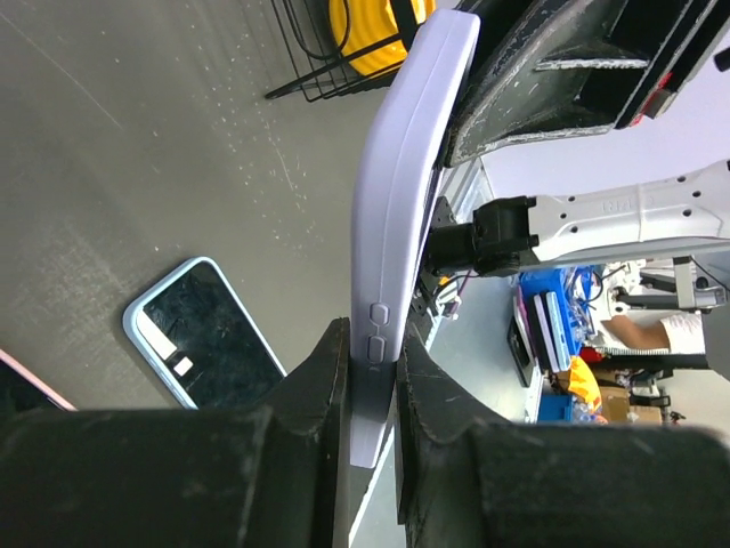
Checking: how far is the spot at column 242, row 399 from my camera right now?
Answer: The z-distance from the camera to the spot at column 242, row 399 is 32.3 cm.
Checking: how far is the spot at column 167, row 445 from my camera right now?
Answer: The z-distance from the camera to the spot at column 167, row 445 is 3.3 cm.
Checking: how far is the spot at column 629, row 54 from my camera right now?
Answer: The z-distance from the camera to the spot at column 629, row 54 is 14.1 cm.
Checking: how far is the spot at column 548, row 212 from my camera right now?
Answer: The z-distance from the camera to the spot at column 548, row 212 is 49.0 cm.
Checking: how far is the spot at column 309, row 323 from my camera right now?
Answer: The z-distance from the camera to the spot at column 309, row 323 is 40.9 cm.
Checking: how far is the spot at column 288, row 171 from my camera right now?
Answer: The z-distance from the camera to the spot at column 288, row 171 is 40.6 cm.
